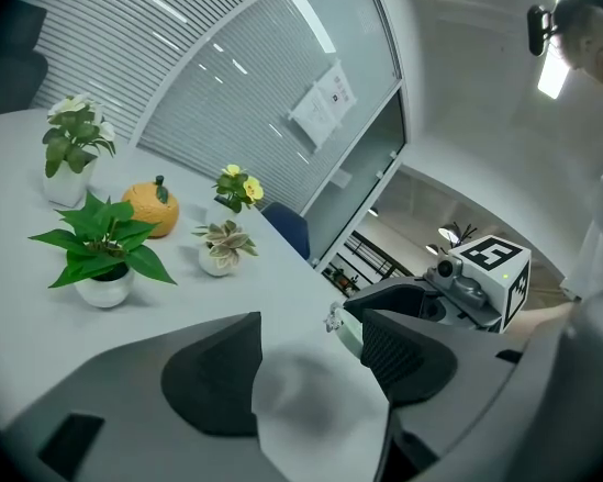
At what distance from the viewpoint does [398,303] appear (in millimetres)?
170

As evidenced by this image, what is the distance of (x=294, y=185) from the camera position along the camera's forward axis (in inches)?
43.06

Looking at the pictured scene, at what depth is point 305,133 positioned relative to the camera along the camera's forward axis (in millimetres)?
887

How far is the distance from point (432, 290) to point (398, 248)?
3.992 meters

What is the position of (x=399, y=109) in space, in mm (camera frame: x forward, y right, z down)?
(1304, 1041, -1418)

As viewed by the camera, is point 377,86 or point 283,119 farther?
point 377,86

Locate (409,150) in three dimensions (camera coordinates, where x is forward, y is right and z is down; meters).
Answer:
(1.818, 1.465, -1.226)

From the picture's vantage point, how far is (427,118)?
1632 mm

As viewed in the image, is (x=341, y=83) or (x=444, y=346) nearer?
(x=444, y=346)

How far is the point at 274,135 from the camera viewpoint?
79.0cm

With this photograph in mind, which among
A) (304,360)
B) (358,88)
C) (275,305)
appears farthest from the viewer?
(358,88)

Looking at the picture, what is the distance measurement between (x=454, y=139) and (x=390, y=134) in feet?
3.162

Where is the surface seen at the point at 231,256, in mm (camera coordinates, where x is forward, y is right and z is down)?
(235, -103, 23)

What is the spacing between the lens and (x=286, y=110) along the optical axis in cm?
72.7

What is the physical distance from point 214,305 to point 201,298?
0.067ft

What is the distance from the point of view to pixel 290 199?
1.149 m

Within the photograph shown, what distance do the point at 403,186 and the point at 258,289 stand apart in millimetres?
3599

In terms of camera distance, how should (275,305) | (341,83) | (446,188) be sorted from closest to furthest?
(275,305)
(341,83)
(446,188)

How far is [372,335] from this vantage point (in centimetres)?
7.7

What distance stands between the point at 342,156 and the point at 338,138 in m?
0.156

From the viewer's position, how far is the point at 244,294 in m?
0.263

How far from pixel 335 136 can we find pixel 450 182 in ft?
5.677
